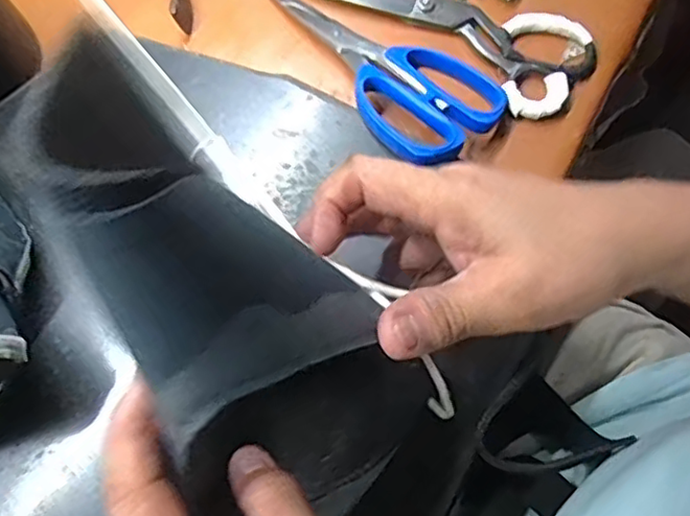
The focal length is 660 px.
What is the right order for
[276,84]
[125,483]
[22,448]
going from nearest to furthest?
[125,483] < [22,448] < [276,84]

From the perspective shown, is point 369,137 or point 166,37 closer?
point 369,137

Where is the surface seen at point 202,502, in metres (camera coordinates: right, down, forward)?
(-0.051, 0.088, 0.237)

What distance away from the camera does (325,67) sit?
1.343 ft

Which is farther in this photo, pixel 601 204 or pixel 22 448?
pixel 22 448

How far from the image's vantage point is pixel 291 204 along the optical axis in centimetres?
36.6

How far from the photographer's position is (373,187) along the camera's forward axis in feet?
0.850

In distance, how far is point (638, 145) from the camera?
0.665 metres

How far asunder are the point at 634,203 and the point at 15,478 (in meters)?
0.318

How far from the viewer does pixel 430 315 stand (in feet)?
0.784

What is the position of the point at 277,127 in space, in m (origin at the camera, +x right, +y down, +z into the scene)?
(-0.038, -0.074, 0.378)

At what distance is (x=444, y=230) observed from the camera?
253mm

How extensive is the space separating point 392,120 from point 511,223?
0.577ft

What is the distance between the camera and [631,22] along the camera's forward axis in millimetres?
404

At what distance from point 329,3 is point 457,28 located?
3.19 inches

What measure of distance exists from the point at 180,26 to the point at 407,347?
0.922 ft

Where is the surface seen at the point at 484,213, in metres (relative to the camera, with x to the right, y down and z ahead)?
(0.053, -0.017, 0.246)

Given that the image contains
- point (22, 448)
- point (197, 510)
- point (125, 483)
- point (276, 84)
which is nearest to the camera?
point (125, 483)

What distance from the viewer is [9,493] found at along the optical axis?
33.1 centimetres

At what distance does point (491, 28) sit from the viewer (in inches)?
15.85

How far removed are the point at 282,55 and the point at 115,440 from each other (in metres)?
0.272

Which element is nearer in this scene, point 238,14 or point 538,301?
point 538,301

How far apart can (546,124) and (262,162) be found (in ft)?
0.554
